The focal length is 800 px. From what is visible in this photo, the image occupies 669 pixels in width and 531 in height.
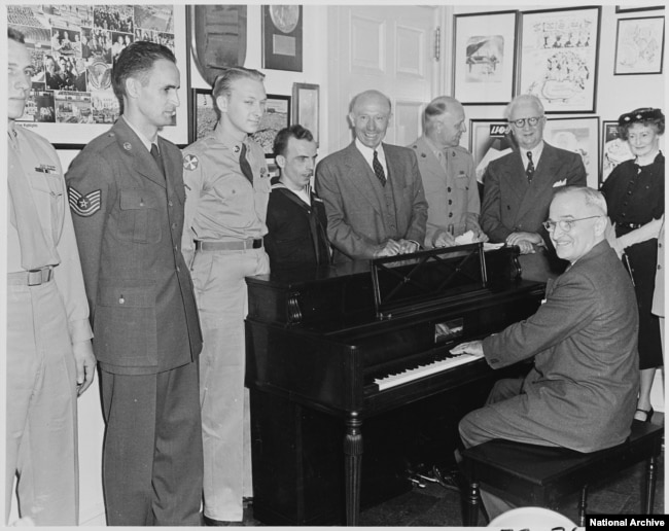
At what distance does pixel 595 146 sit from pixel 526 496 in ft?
10.7

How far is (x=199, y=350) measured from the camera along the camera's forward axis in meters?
3.21

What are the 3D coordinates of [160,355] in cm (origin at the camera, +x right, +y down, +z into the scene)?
(-65, 34, 299)

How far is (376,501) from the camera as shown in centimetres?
386

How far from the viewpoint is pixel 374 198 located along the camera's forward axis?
4.11 m

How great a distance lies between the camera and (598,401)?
9.91 feet

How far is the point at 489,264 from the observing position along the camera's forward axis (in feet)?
13.1

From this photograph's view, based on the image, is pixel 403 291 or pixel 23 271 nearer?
pixel 23 271

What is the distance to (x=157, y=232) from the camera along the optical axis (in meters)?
2.98

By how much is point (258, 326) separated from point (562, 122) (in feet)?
10.4

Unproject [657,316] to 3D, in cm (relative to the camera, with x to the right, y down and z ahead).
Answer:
(188, 30, 464)

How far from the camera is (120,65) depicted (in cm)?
292

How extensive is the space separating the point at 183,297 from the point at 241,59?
152 centimetres

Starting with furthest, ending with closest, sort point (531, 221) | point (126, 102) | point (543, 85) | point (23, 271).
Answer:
point (543, 85) > point (531, 221) > point (126, 102) > point (23, 271)

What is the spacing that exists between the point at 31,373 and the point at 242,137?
1420mm

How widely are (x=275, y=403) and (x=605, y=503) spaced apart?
1749mm

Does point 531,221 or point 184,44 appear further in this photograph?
point 531,221

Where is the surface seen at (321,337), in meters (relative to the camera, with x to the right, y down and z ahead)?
(-0.05, 0.27, 3.06)

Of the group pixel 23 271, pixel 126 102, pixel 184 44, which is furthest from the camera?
pixel 184 44

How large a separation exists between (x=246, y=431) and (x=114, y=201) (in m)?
1.28

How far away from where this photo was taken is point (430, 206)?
4.66 m

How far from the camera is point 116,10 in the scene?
11.0 feet

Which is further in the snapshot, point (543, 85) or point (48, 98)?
point (543, 85)
